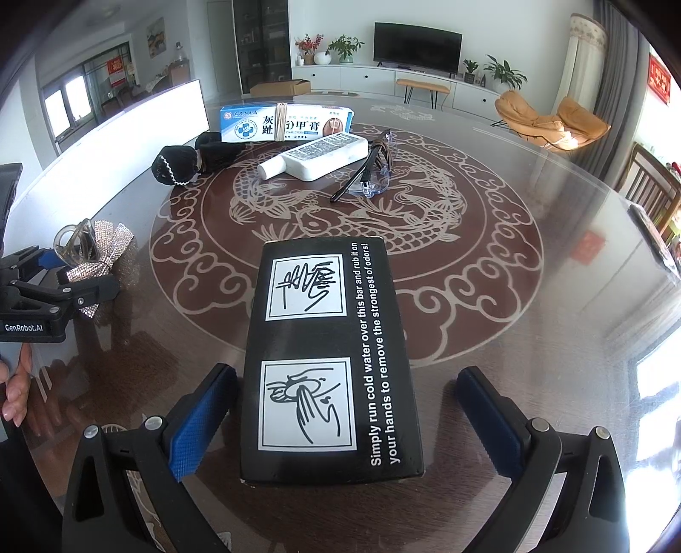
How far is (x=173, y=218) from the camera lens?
18.9cm

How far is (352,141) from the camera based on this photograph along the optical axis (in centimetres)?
22.9

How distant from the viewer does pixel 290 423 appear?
0.250 feet

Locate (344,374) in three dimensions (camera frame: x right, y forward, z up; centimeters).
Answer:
(0.0, 8.8, -2.9)

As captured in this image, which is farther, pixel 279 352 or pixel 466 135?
pixel 466 135

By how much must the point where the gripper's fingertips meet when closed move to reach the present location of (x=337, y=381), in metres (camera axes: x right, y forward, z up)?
(-0.004, -0.043, 0.006)

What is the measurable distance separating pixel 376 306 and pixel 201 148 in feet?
0.794

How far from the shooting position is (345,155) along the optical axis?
22.2cm

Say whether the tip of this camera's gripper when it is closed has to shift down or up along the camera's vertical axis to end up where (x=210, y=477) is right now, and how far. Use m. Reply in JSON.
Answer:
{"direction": "down", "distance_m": 0.046}

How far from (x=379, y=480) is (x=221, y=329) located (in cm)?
10.6

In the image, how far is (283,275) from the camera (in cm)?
11.3

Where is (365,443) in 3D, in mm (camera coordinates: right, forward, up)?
(6, 73, -48)

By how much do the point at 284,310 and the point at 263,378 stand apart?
0.094 feet

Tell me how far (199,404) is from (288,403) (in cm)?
3.3

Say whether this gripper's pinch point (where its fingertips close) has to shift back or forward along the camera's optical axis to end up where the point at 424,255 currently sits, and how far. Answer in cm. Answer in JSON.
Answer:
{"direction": "forward", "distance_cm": 3.1}

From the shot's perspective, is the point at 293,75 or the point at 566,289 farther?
the point at 293,75

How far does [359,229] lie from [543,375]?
148 mm

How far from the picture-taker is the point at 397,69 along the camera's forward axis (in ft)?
6.075

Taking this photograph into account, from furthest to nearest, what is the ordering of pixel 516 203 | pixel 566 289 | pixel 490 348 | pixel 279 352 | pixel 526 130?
pixel 526 130 → pixel 516 203 → pixel 566 289 → pixel 490 348 → pixel 279 352

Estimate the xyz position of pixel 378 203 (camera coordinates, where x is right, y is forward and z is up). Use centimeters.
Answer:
(2.5, 19.2, 6.8)

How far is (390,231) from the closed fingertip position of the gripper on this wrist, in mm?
94

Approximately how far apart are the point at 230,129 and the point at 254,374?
0.254 meters

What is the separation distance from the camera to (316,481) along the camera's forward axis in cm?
6.4

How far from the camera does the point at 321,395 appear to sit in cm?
8.3

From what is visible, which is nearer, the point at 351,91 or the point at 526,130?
the point at 526,130

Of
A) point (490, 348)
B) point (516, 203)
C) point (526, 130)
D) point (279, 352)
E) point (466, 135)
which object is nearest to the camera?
point (279, 352)

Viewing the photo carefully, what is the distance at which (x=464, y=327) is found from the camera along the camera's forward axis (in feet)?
0.424
